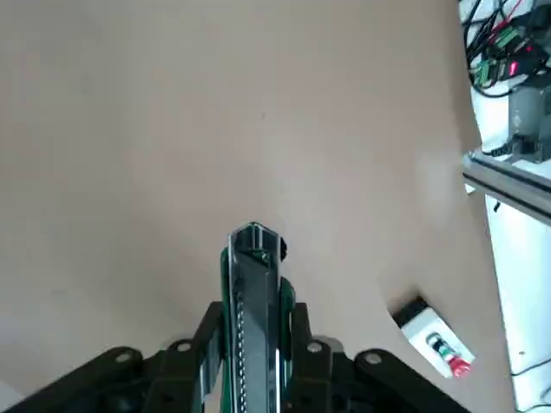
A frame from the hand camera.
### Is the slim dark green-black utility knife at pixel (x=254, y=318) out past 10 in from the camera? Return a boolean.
False

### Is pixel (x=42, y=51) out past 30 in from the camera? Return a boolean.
False

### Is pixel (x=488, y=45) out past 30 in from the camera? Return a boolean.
False

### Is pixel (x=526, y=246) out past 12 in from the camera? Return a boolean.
True

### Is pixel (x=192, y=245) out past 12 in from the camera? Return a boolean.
True

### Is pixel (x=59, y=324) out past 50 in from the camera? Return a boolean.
False

